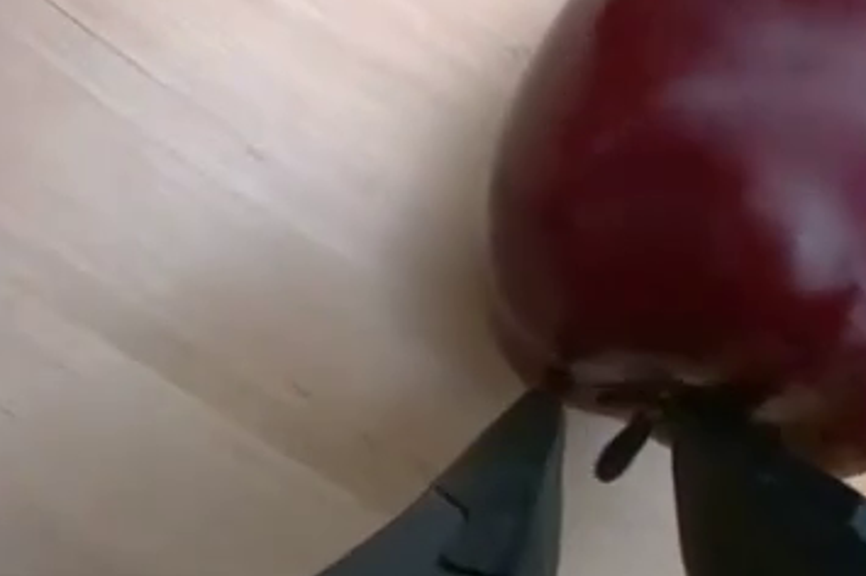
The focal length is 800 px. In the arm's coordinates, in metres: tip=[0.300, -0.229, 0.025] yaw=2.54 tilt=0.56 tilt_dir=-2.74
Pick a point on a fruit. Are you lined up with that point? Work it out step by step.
Fruit: pixel (745, 169)
Where the gripper would land: (631, 417)
Gap right in the picture ≈ 0.002 m
Gap up in the picture ≈ 0.028 m
Picture right, in the arm's axes = (cos(yaw), sin(yaw)) = (cos(2.54), sin(2.54)) = (-0.824, 0.566)
Picture up, in the arm's axes = (-sin(yaw), cos(yaw)) = (-0.566, -0.824)
Move = gap right · picture right + gap up · picture up = 0.002 · (-0.824, 0.566) + 0.028 · (-0.566, -0.824) = (-0.017, -0.022) m
New position = tip + move = (0.300, -0.229) + (-0.017, -0.022) = (0.283, -0.251) m
Distance to move = √((-0.017)² + (-0.022)²) = 0.028 m
Lined up (within 0.02 m)? 0.028 ≥ 0.02, so no
